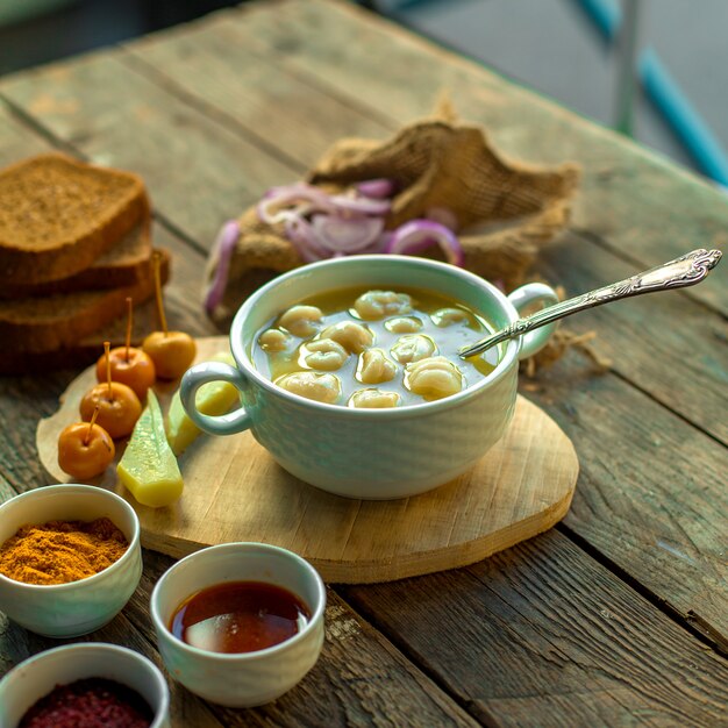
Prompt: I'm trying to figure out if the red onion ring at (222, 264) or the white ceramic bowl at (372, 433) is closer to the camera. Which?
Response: The white ceramic bowl.

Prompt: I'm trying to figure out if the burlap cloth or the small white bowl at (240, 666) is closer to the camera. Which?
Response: The small white bowl.

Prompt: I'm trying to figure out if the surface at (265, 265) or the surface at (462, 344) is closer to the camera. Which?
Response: The surface at (462, 344).

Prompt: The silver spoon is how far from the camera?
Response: 734 millimetres.

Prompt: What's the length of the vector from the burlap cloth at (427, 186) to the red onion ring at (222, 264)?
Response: 130 millimetres.

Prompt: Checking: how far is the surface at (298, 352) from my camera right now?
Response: 779 millimetres.

